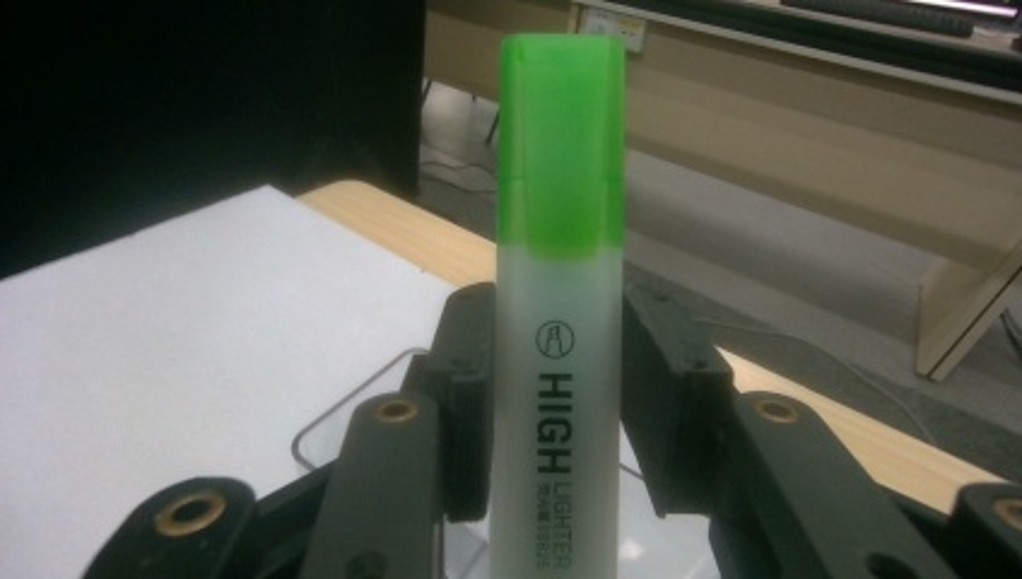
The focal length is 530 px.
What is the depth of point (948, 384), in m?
1.36
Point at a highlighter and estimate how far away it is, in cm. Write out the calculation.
Location: (562, 68)
Opposite edges: (497, 305), (620, 308)
Size in pixels = sqrt((620 - 497)**2 + (308 - 305)**2) = 123 px
Real size ~ 1.9 cm
Distance from the camera = focal length * real size / size in pixels = 530 * 1.9 / 123 = 8.2 cm
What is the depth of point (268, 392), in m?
0.30
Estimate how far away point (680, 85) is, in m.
1.40
